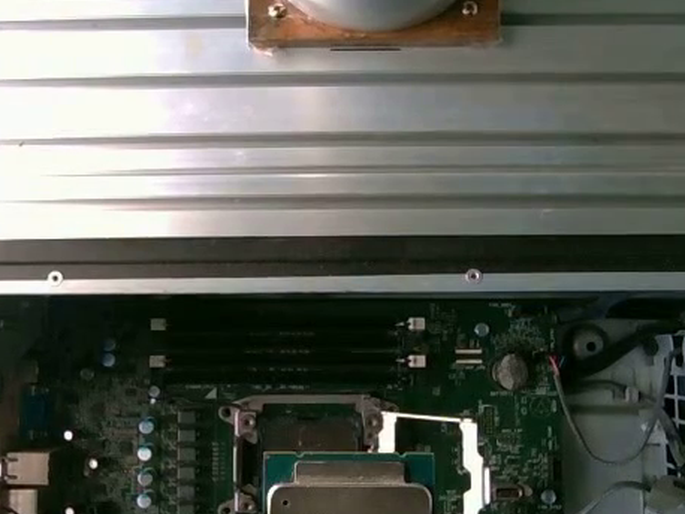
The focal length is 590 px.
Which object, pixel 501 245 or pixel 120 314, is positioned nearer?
pixel 501 245

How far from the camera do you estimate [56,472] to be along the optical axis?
0.999 feet

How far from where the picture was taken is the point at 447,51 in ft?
1.27

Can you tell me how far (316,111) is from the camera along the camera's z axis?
0.38 m

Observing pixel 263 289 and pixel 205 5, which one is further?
pixel 205 5

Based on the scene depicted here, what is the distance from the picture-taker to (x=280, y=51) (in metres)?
0.39

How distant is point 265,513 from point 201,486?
0.20m

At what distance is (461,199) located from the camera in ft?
1.23

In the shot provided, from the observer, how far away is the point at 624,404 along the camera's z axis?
35.4 centimetres

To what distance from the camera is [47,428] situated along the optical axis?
32.4 centimetres

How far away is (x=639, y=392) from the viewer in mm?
352

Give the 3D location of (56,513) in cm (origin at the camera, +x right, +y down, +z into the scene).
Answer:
(-15.9, 14.2, 31.0)

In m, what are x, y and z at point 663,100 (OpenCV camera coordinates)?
(0.202, -0.098, 0.388)

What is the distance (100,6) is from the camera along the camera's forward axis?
390 mm

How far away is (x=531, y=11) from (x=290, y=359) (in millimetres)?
269

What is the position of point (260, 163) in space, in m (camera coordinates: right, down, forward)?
(-0.051, -0.058, 0.376)

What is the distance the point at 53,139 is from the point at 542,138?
31.0 cm

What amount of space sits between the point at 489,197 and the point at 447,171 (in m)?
0.03

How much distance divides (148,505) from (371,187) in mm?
228

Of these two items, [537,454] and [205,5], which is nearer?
[537,454]

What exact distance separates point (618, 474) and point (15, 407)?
0.35 m

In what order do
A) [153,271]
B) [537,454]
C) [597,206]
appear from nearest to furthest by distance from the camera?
1. [153,271]
2. [537,454]
3. [597,206]

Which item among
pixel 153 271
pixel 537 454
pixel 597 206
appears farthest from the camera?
pixel 597 206
